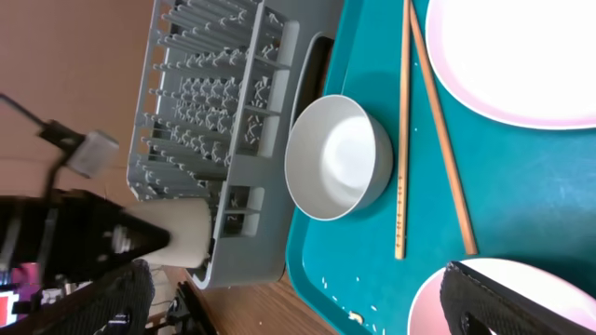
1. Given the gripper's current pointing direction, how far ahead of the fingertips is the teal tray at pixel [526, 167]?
116 mm
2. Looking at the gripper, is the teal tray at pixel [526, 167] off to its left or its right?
Right
